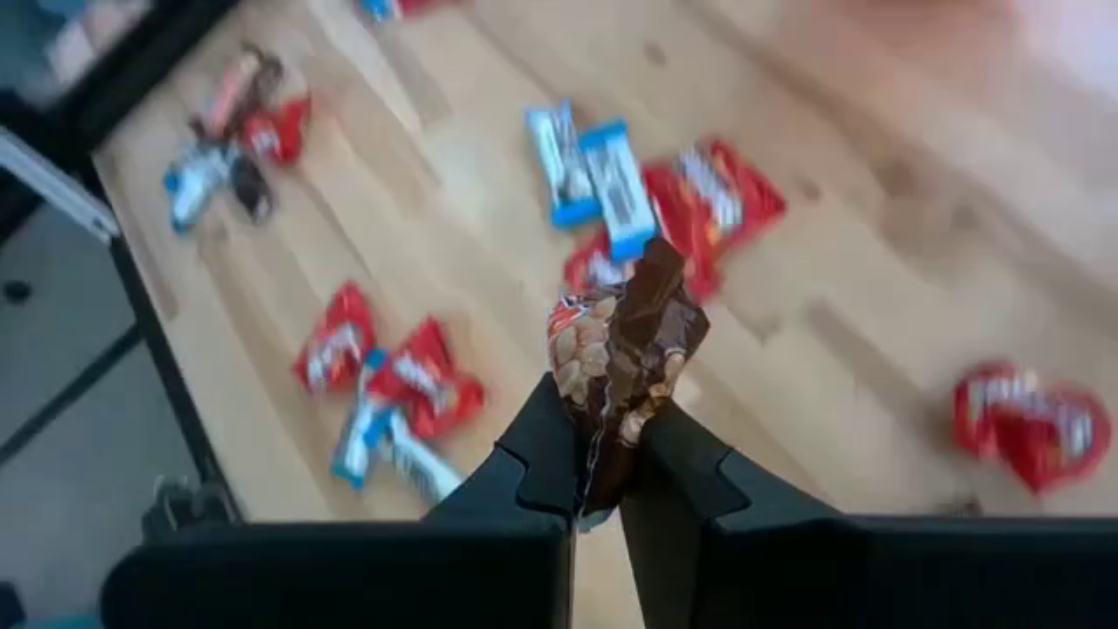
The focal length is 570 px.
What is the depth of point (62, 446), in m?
1.64
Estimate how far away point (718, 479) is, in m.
0.07
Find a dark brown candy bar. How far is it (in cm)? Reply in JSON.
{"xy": [626, 331], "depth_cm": 8.5}
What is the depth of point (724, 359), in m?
0.34
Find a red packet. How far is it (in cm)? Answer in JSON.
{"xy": [343, 339], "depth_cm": 40.6}
